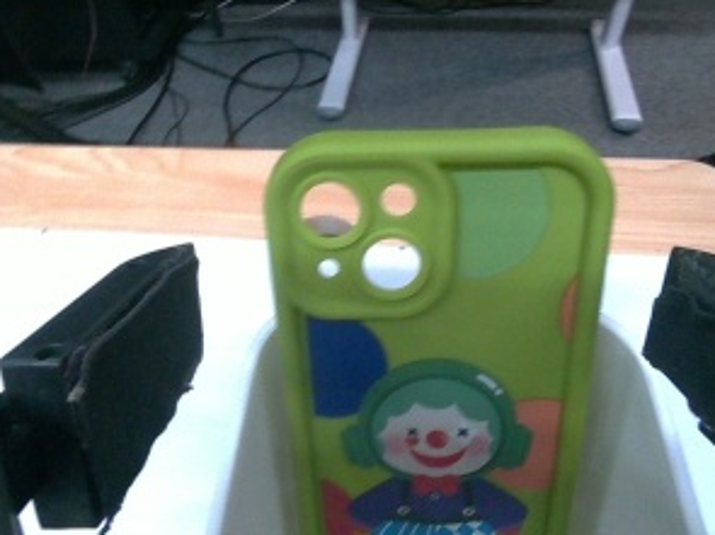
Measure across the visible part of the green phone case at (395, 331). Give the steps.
True size ≈ 7.4 cm
Endpoints: (279, 331), (595, 331)
Apparent size = 595 − 279 = 316 px
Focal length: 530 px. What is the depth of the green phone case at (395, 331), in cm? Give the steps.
Depth = focal length × true size / apparent size = 530 × 7.4 / 316 = 12.4 cm
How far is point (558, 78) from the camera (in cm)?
148.3
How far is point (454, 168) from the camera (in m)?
0.11
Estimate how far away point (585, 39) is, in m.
1.60
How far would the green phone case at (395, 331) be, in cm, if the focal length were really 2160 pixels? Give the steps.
Depth = focal length × true size / apparent size = 2160 × 7.4 / 316 = 50.6 cm
